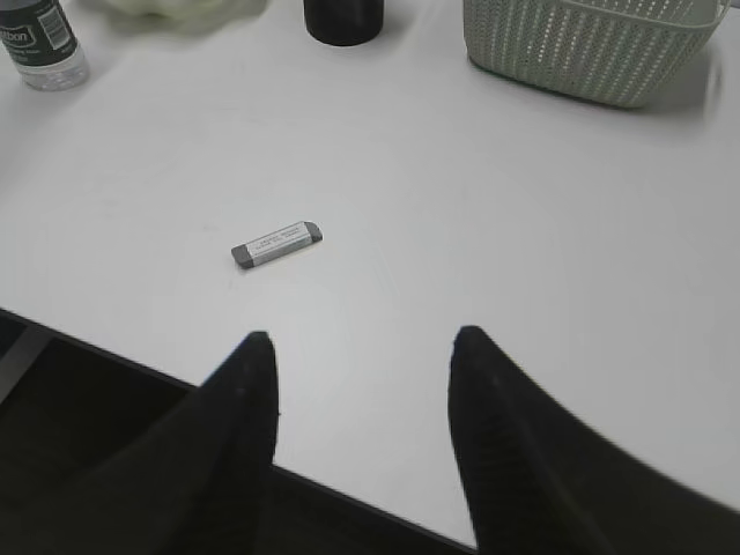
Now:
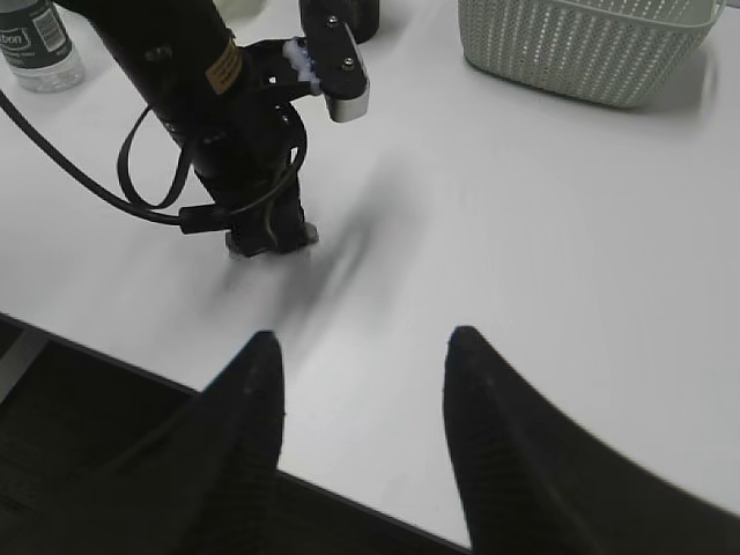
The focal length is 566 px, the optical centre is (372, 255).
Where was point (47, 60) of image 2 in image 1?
[52, 58]
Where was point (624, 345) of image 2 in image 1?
[627, 345]
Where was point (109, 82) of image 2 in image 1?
[113, 80]
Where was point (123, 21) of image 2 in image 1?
moved
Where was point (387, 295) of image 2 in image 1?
[390, 293]
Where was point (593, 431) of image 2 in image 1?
[595, 431]
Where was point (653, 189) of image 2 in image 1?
[657, 189]
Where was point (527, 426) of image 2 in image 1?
on the gripper
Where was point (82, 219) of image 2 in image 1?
[85, 216]
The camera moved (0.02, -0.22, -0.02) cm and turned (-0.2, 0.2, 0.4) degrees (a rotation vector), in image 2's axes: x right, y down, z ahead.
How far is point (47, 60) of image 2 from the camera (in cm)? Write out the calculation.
In image 1: (52, 58)
Lens distortion: small
Without the rotation = (52, 58) rotated by (0.2, -0.2, -0.4) degrees = (48, 58)
Disparity in y = 58 − 60 = -2 px, too small to triangulate
Depth by eye ≈ 45.3 cm
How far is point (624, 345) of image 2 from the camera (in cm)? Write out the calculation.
In image 1: (627, 345)
Lens distortion: small
Without the rotation = (627, 345) rotated by (0.2, -0.2, -0.4) degrees = (625, 341)
Disparity in y = 341 − 345 = -4 px, too small to triangulate
Depth by eye ≈ 35.3 cm
